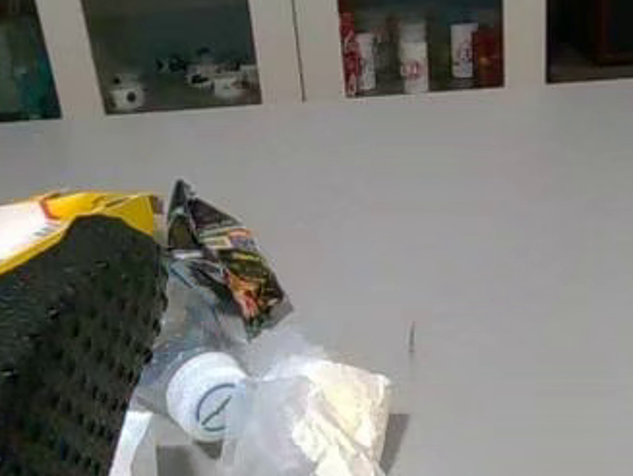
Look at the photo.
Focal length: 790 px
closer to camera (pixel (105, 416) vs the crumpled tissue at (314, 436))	pixel (105, 416)
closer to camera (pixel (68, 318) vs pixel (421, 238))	pixel (68, 318)
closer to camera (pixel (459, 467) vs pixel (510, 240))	pixel (459, 467)
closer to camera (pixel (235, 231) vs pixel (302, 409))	pixel (302, 409)
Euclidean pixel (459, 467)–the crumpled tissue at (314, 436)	5.8 cm
